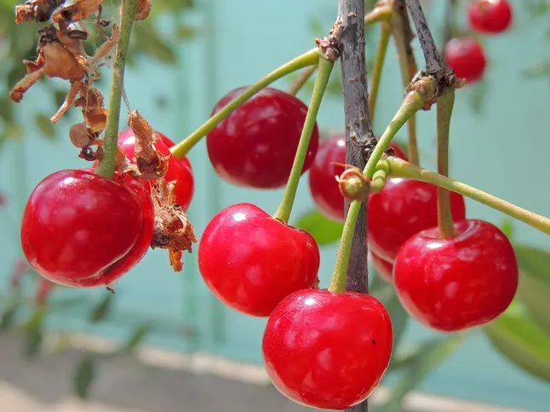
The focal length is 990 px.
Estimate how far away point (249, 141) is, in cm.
19.1
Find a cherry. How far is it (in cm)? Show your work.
Position in the image: (86, 228)
Edge pixels: (21, 237), (152, 218)
Size in the image = √((152 − 21)² + (237 − 218)²) = 132 px
Physical size ≈ 2.0 cm
Depth = focal length × physical size / size in the image = 990 × 2.0 / 132 = 15.0 cm
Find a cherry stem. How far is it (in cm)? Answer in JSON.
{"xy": [490, 201], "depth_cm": 14.4}
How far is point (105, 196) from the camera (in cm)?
14.8
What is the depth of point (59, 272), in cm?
15.0
